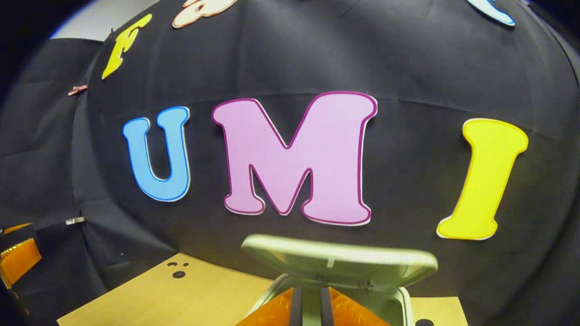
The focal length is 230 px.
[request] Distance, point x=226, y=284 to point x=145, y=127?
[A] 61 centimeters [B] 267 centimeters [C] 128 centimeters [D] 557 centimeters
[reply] A
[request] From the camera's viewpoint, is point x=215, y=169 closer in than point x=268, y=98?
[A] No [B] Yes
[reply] A
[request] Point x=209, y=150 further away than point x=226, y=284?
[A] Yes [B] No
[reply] B
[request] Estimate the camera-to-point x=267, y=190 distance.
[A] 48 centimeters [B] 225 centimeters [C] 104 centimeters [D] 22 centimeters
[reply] A
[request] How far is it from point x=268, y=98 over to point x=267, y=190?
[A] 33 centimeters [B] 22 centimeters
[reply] B
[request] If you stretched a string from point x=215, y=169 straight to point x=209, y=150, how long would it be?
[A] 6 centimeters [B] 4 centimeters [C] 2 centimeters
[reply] A
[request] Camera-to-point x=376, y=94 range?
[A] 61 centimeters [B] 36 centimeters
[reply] B
